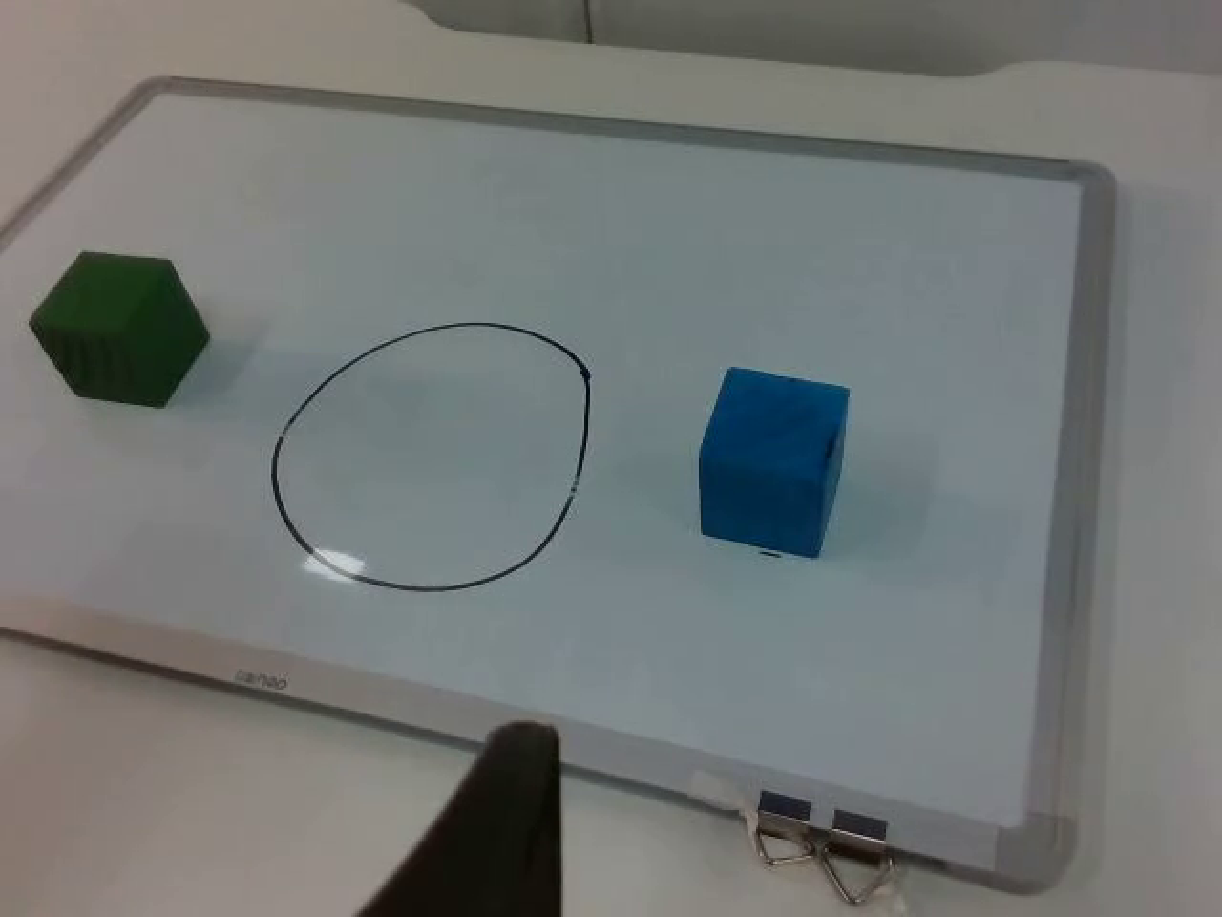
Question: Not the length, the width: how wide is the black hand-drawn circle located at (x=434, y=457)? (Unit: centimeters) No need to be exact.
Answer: 14 cm

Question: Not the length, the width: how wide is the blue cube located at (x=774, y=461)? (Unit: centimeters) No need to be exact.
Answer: 5 cm

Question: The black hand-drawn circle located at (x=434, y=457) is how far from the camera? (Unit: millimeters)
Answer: 508 mm

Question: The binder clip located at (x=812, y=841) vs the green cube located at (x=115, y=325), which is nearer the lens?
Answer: the binder clip

